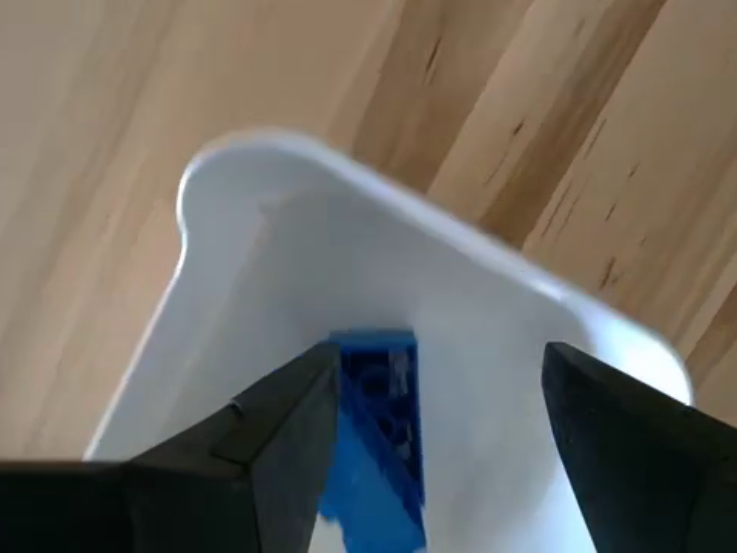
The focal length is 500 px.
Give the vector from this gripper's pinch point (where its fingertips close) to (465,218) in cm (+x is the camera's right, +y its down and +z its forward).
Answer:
(2.0, -4.2, 8.1)

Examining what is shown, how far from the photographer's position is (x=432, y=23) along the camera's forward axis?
18.0 centimetres

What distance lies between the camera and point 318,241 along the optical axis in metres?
0.192

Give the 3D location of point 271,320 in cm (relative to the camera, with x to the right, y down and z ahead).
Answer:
(-3.8, 1.7, 19.7)

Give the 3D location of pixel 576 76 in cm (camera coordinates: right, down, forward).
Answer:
(7.9, -7.6, 18.2)

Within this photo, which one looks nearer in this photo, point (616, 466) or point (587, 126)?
point (616, 466)

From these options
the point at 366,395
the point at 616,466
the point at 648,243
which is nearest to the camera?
the point at 616,466

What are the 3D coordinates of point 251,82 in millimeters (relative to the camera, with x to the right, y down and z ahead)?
(-42, -71, 185)

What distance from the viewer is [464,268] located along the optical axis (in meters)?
0.192

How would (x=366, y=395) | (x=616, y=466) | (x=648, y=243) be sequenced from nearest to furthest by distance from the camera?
(x=616, y=466) → (x=366, y=395) → (x=648, y=243)

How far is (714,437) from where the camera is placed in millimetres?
62

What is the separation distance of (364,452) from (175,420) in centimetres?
9.6

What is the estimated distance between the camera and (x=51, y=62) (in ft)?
0.605

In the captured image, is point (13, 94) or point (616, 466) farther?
point (13, 94)

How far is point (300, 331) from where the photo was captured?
0.648ft

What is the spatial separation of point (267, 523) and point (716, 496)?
0.055 m

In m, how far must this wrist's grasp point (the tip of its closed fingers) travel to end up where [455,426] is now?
0.106

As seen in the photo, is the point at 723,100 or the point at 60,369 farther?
the point at 60,369

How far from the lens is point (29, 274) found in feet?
0.649

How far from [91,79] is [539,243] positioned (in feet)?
0.581

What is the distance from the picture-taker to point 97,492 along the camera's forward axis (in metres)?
0.037

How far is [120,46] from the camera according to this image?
0.183 m

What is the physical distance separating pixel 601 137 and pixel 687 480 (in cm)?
15.9

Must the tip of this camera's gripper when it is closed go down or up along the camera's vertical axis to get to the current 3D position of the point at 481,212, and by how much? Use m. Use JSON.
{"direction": "up", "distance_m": 0.045}

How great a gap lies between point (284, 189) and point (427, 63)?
71 millimetres

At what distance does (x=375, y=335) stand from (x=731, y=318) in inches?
5.93

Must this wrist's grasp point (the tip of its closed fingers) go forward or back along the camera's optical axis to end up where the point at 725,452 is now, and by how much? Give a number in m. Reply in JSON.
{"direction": "back", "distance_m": 0.050}
